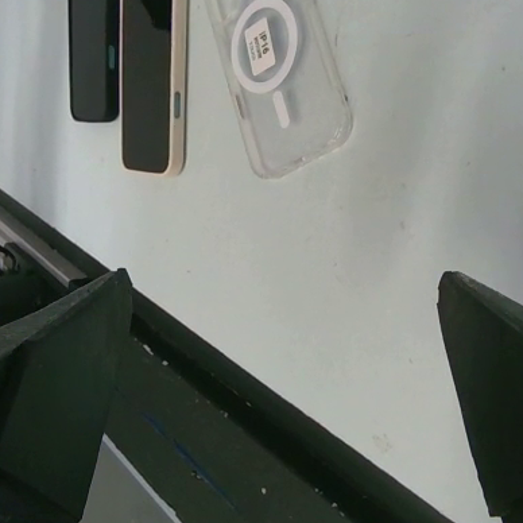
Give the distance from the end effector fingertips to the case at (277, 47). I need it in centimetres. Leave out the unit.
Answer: 19.6
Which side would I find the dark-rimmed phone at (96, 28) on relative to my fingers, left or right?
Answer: left
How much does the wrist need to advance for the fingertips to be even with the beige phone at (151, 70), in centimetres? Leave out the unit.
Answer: 25.2
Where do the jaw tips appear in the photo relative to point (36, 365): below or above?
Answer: above
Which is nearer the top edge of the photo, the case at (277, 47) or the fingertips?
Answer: the case at (277, 47)
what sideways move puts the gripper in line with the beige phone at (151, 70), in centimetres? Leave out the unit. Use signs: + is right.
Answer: -10.1
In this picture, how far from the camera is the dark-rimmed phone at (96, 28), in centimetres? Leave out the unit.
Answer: 44.2
